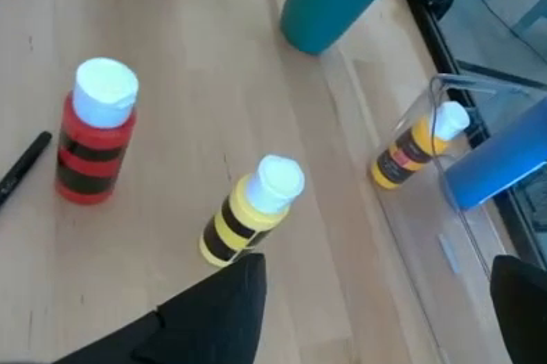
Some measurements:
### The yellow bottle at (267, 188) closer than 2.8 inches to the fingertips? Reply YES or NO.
NO.

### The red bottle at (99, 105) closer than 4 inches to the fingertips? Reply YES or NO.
NO.

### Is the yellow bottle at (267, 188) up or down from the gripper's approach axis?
Down.

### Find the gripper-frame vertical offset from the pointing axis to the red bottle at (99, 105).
Up by 0.9 inches.

